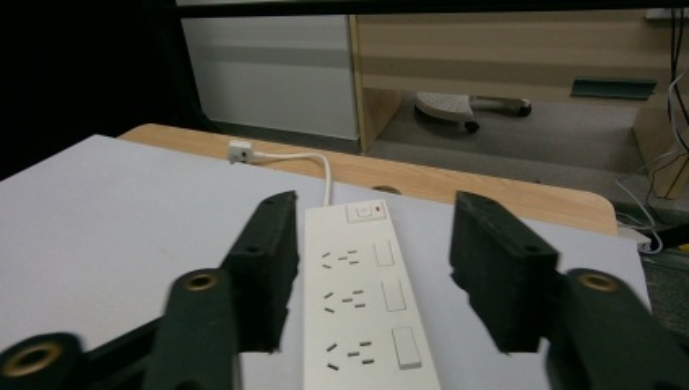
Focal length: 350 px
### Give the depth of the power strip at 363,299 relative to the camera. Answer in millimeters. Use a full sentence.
By my estimate, the power strip at 363,299 is 270 millimeters from the camera.

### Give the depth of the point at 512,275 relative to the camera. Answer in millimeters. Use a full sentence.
By my estimate, the point at 512,275 is 72 millimeters from the camera.

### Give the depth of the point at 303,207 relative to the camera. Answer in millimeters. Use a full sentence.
By my estimate, the point at 303,207 is 408 millimeters from the camera.

